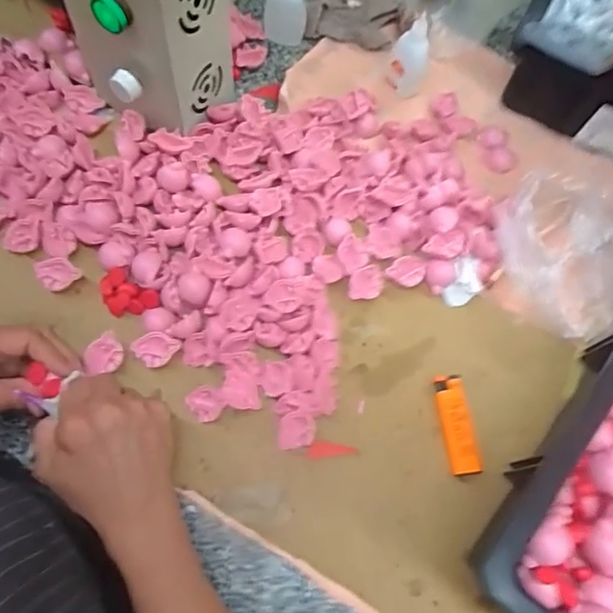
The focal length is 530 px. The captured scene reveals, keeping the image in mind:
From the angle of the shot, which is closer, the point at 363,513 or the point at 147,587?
the point at 147,587

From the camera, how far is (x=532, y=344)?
1.540ft

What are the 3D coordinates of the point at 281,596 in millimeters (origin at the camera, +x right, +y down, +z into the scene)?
(-18, 215, 396)

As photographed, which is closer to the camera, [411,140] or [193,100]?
[193,100]

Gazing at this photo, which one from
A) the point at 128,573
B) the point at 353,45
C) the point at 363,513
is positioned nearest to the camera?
the point at 128,573

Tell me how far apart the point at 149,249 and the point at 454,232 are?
27.3cm

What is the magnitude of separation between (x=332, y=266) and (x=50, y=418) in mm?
258

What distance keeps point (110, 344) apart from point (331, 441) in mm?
198

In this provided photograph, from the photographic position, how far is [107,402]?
362 millimetres

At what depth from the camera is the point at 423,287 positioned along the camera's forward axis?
0.492 m

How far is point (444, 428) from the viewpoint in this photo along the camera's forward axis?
44.1 cm

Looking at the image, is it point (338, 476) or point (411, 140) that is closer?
point (338, 476)

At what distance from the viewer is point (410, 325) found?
0.483 meters

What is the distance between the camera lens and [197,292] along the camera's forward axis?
17.62 inches

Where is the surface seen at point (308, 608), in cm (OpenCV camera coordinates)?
(0.1, 22.4, 39.4)

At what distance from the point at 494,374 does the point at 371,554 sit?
18.1cm

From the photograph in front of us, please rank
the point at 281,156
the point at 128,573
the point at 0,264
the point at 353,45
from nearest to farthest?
the point at 128,573 < the point at 0,264 < the point at 281,156 < the point at 353,45

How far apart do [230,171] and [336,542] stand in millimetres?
338

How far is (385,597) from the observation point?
39.7 cm

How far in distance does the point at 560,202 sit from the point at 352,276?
228mm

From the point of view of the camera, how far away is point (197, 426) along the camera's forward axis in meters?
0.429

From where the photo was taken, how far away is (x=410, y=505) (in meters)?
0.419

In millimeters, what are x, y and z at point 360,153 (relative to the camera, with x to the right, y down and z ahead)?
(54, -152, 528)
